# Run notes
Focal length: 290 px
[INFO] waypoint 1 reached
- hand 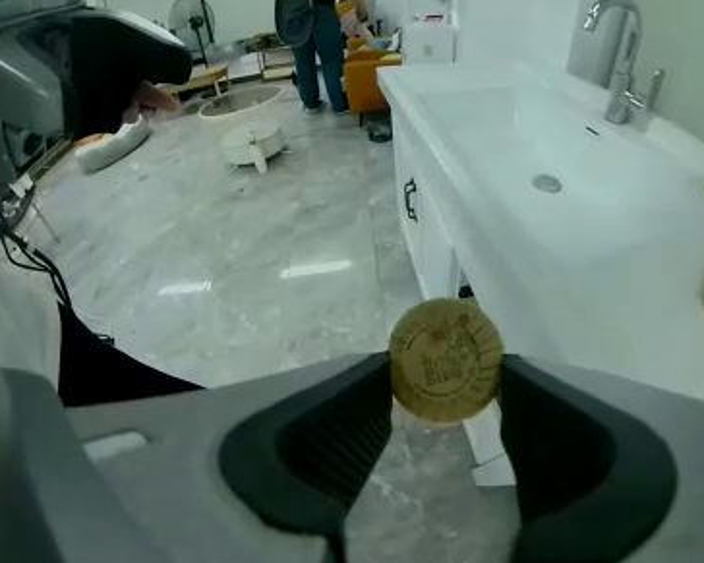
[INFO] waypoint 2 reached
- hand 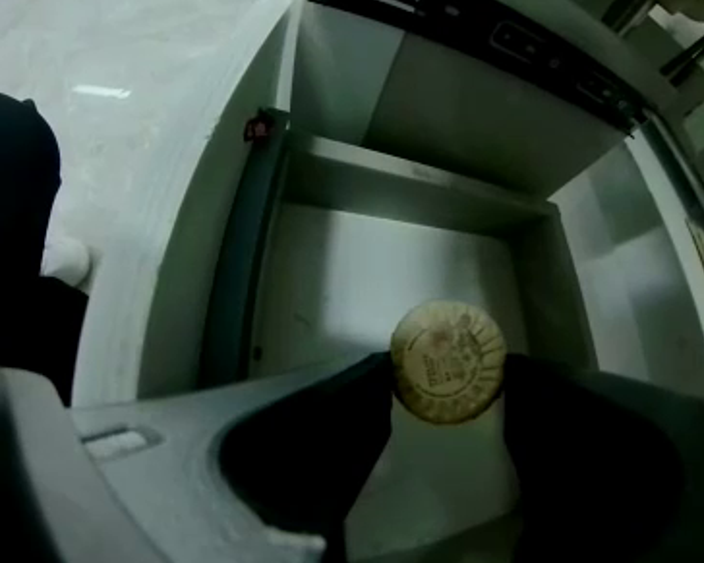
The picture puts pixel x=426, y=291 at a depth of 20.7 centimeters.
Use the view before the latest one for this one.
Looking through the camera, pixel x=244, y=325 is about 114.5 centimeters away.
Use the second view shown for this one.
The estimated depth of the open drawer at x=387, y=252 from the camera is 20.9 centimeters.
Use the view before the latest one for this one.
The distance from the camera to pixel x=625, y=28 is 33.4 centimeters.
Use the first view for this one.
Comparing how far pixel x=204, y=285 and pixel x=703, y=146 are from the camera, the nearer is pixel x=703, y=146.
